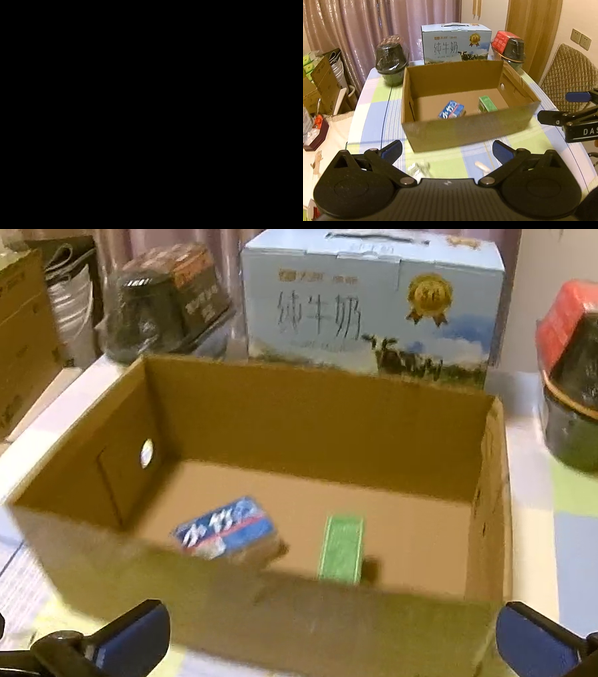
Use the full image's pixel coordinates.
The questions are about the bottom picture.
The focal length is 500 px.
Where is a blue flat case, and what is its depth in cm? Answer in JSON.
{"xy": [225, 535], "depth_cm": 40.8}
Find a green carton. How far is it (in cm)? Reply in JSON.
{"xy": [343, 548], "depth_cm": 36.7}
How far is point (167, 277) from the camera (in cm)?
50.5
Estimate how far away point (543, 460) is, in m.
0.535
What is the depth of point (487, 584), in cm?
30.4
